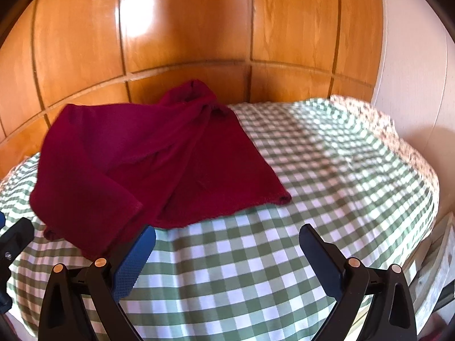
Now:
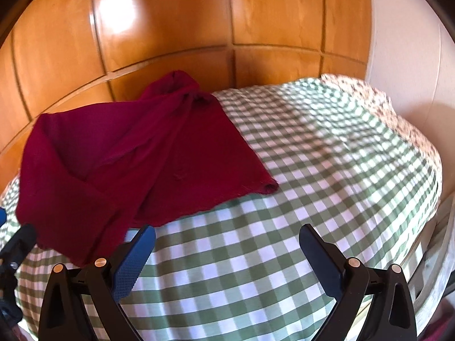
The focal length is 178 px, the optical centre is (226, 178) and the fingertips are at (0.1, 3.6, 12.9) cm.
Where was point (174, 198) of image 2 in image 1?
[196, 202]
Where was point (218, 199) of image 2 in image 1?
[237, 206]
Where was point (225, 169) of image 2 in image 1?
[244, 180]
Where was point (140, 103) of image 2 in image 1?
[164, 109]
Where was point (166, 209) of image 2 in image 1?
[188, 212]
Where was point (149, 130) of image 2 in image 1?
[171, 136]
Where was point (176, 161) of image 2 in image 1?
[197, 167]
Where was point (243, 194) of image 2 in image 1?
[261, 203]
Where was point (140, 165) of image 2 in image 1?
[162, 168]
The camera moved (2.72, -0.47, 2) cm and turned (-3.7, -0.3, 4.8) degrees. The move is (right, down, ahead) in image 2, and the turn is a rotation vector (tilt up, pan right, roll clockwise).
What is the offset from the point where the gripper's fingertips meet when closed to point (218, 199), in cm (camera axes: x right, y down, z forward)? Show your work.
In image 1: (237, 206)
Lens distortion: small
With the camera's turn undone = (237, 206) rotated by (3.7, 0.3, -4.8) degrees = (240, 193)
Shift in x = 240 - 218 = 22 px
Pixels from centre = 240 - 226 = 14 px
Depth = (focal length * move right - pixels from centre * move ahead) / shift = (178 * 2.72 - 14 * 2) / 22 = (484.16 - 28) / 22 = 456.16 / 22 = 20.7 cm
Right of the camera = (x - centre x) * depth / focal length = (218 - 226) * 20.7 / 178 = -0.9 cm
Down from the camera = (y - centre y) * depth / focal length = (199 - 178) * 20.7 / 178 = 2.4 cm
From the fingertips = (right, down, depth) - fingertips = (-0.9, 2.4, 20.7) - (0.1, 3.6, 12.9) = (-1.0, -1.2, 7.8) cm
Would the fingertips close on that exact spot? no
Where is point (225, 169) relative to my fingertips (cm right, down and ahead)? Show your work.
In image 1: (244, 180)
Lens distortion: small
With the camera's turn undone = (244, 180) rotated by (3.7, 0.3, -4.8) degrees = (245, 167)
Shift in x = 245 - 225 = 20 px
Pixels from centre = 245 - 226 = 19 px
Depth = (focal length * move right - pixels from centre * move ahead) / shift = (178 * 2.72 - 19 * 2) / 20 = (484.16 - 38) / 20 = 446.16 / 20 = 22.3 cm
Right of the camera = (x - centre x) * depth / focal length = (225 - 226) * 22.3 / 178 = -0.1 cm
Down from the camera = (y - centre y) * depth / focal length = (169 - 178) * 22.3 / 178 = -1.1 cm
From the fingertips = (right, down, depth) - fingertips = (-0.1, -1.1, 22.3) - (0.1, 3.6, 12.9) = (-0.2, -4.7, 9.4) cm
Would the fingertips close on that exact spot? no
